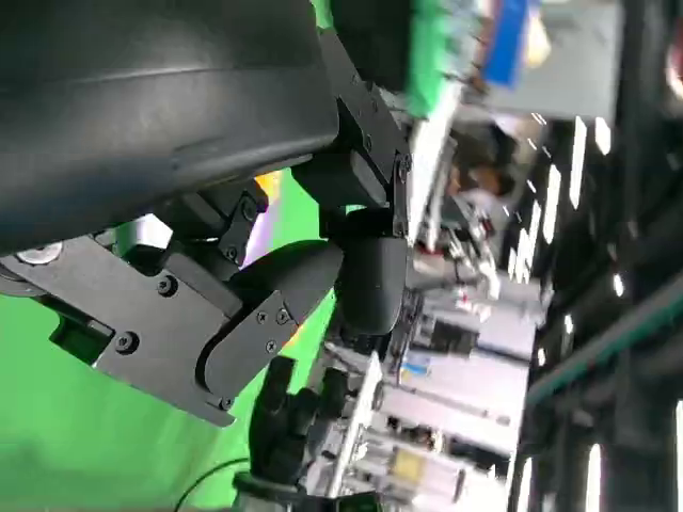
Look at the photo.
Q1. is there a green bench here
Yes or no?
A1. Yes.

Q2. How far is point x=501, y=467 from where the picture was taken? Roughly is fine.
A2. Approximately 4.5 m.

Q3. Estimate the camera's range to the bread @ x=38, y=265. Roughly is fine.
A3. I can't tell, because I don't see any bread.

